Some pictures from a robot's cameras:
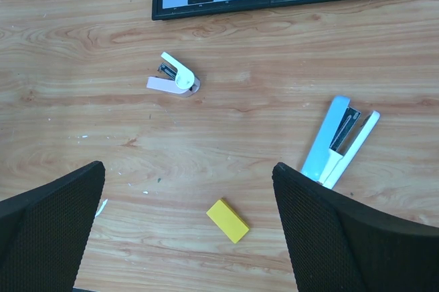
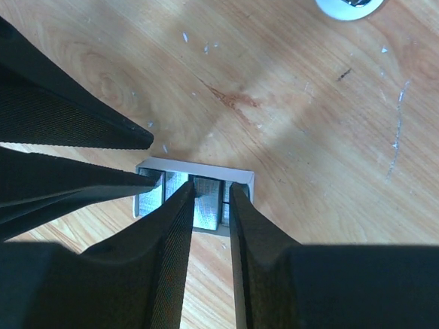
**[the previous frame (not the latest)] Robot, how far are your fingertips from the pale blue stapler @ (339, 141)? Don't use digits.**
Twenty-three centimetres.

